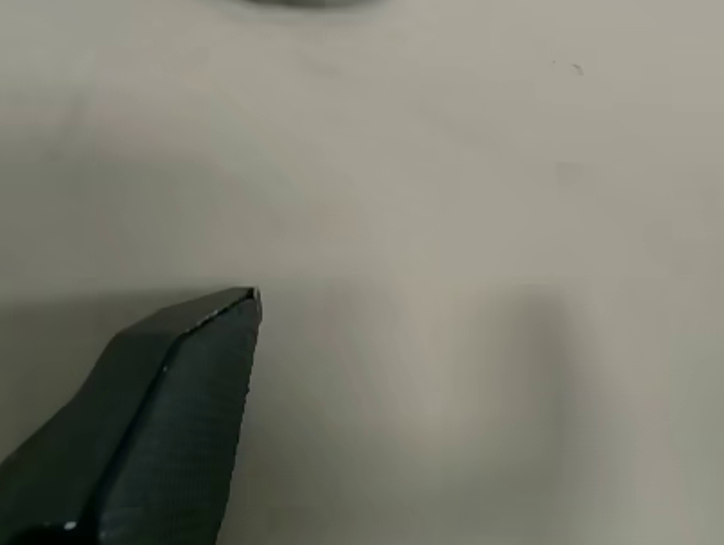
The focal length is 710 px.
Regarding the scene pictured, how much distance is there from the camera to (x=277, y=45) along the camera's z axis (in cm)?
12.9

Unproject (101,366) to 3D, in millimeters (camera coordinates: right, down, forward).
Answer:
(-26, 9, 74)

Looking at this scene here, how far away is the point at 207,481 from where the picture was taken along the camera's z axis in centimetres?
8.0

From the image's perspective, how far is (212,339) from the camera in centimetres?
8.3

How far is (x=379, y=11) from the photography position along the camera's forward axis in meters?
0.146

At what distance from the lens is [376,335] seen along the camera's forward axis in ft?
0.383

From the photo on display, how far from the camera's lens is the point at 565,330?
13.2cm

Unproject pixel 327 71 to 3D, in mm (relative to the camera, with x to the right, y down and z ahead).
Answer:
(-6, -38, 132)

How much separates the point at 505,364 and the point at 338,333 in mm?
33

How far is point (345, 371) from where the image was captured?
111 mm

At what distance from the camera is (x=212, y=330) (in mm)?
83

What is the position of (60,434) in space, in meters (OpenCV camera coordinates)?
(-0.027, 0.015, 0.066)

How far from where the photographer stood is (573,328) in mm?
133
